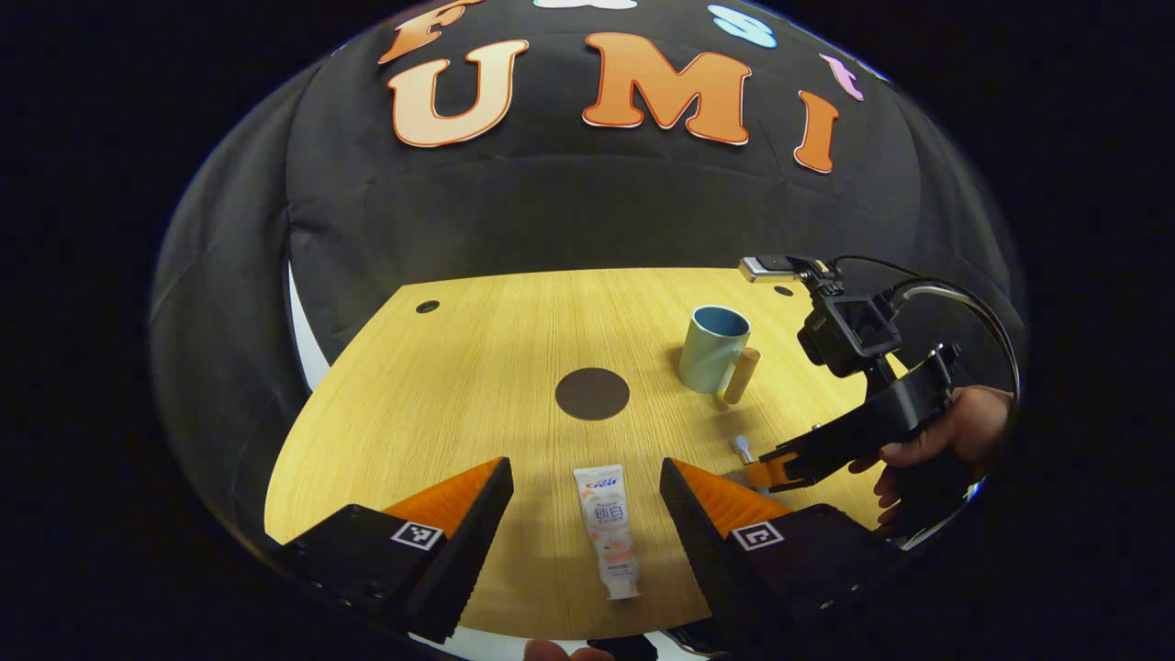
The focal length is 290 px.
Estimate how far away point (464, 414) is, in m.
0.35
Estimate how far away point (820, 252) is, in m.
0.67
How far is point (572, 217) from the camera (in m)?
0.60
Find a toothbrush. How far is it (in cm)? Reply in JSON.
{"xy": [742, 448], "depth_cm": 28.5}
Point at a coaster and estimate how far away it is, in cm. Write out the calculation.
Location: (592, 395)
Endpoints: (554, 394), (630, 394)
Span in pixels = 630 - 554 = 76 px
Actual span ≈ 10.0 cm
Distance = focal length × actual span / span in pixels = 290 × 10.0 / 76 = 38.2 cm
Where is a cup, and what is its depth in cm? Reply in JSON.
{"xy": [710, 349], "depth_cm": 32.6}
